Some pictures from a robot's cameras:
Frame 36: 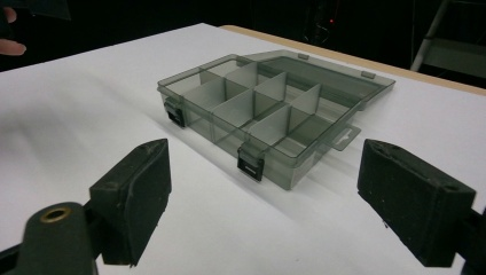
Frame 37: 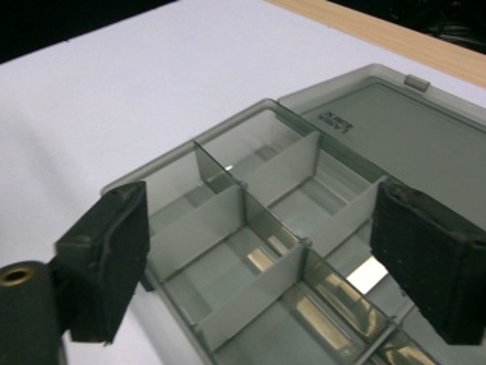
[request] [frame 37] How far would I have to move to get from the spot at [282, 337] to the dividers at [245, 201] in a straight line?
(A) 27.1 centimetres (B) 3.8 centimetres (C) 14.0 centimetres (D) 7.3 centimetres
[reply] D
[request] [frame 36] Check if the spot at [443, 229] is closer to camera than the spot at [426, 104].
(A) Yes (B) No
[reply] A
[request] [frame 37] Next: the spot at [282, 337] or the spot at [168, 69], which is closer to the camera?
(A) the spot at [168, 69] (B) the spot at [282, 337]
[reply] B
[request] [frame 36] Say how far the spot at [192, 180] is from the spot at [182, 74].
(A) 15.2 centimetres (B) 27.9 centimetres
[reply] A
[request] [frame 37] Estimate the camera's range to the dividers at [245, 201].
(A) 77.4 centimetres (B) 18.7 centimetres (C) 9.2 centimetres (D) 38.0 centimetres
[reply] B
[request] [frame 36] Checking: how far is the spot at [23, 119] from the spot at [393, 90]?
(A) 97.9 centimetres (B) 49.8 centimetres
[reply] B
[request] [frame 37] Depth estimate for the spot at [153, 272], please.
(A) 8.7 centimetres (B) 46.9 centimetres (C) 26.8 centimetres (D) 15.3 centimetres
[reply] D
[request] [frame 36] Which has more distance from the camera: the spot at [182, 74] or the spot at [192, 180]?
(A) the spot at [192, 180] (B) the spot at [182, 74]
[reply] B
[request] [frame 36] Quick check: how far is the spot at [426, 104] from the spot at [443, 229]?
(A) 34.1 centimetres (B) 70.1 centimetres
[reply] A
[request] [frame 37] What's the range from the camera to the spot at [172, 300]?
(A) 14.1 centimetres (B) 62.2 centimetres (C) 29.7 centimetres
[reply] A
